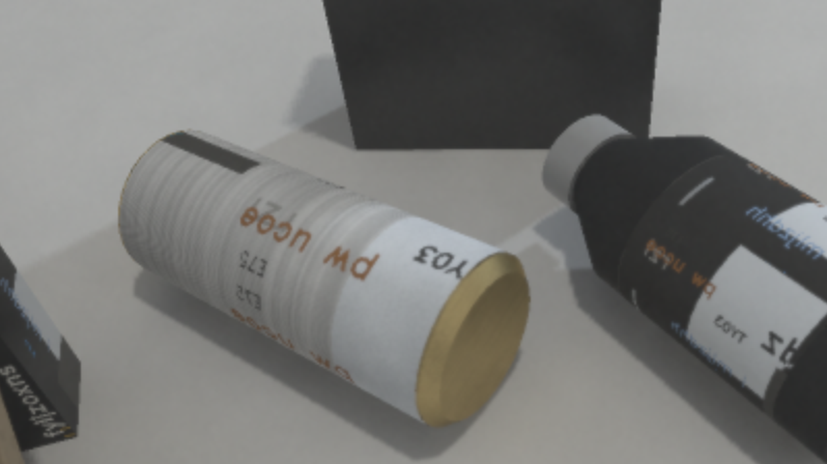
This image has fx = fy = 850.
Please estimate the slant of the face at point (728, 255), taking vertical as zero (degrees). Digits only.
54
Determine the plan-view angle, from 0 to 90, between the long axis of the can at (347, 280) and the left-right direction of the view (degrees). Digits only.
36
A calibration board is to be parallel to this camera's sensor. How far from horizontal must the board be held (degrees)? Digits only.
47
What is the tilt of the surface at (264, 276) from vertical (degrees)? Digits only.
38
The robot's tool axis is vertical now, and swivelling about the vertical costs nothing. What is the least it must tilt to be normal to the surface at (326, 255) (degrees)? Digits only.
23
